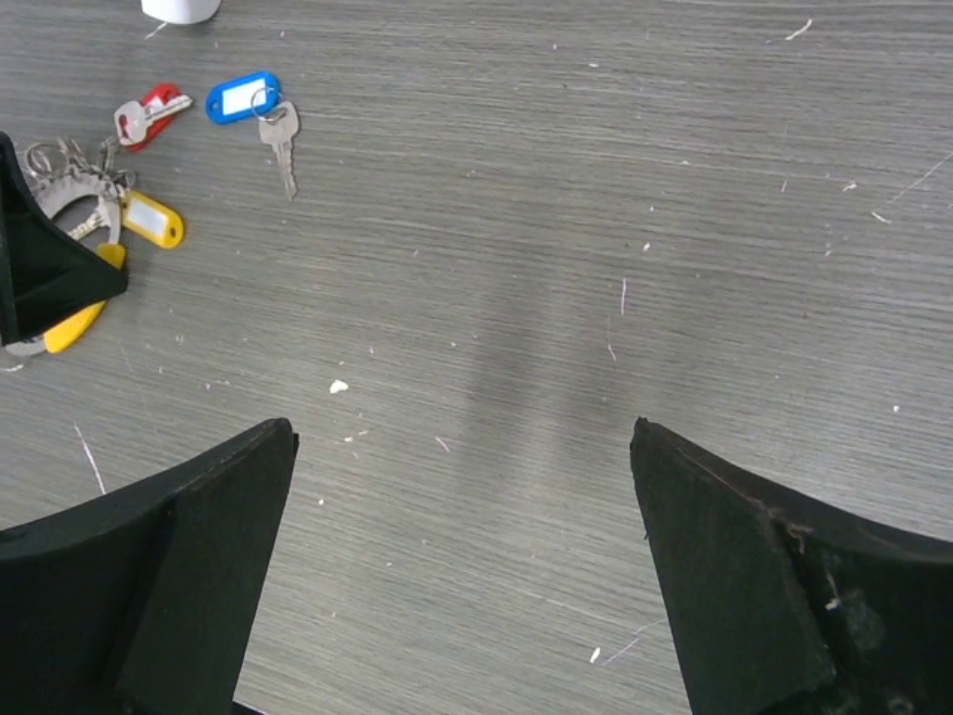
**Question:** If the image is read out row by row starting from the top, is the yellow tag at <151, 219> reached before the red tag at <164, 93>?
**Answer:** no

**Question:** Say the red tag at <164, 93> is blown leftward. Does it drift toward the middle or the edge of the image?
**Answer:** the edge

**Question:** Taking the gripper as zero, is the red tag at <164, 93>'s sideways error toward the camera's left or right?
**Answer:** left

**Question:** Which vertical edge of the picture, left or right, is furthest from the yellow tag at <151, 219>?
**Answer:** right

**Question:** After a vertical cut through the gripper's center, which piece, right or left, should I keep to get rid of the blue-tagged key at <243, 97>?
**Answer:** right

